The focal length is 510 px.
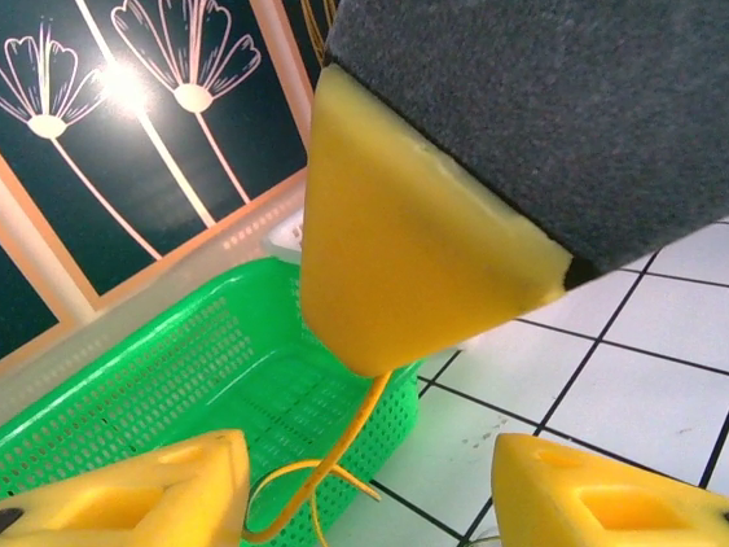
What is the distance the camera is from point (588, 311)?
1.474 ft

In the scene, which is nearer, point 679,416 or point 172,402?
point 679,416

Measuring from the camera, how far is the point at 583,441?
0.347 metres

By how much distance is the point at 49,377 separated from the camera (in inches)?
19.67

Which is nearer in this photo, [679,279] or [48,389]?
[679,279]

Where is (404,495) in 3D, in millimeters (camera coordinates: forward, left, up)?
(354, -28, -154)

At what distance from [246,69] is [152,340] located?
1.084 feet

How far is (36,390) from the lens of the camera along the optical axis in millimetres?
493

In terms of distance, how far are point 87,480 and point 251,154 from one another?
57.8 cm

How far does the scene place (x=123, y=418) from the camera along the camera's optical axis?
44.6cm

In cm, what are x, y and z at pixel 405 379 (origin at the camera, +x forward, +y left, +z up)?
(32.1, -2.6, -6.6)

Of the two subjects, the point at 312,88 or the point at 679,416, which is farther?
the point at 312,88

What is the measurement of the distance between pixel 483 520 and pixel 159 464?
0.297 m

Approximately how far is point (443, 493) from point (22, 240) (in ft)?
1.403

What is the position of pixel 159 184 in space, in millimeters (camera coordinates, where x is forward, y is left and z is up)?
(546, 219, 95)

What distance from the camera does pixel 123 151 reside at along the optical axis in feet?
1.686

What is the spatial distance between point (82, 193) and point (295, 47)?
1.019ft

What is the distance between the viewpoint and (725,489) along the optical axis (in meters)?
0.294

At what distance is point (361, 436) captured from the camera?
32.8 cm

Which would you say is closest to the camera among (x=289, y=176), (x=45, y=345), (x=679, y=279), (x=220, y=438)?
(x=220, y=438)

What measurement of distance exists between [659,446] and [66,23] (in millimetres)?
589

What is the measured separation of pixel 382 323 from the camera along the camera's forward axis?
6.5cm

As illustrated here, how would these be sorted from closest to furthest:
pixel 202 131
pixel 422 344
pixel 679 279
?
pixel 422 344 → pixel 679 279 → pixel 202 131
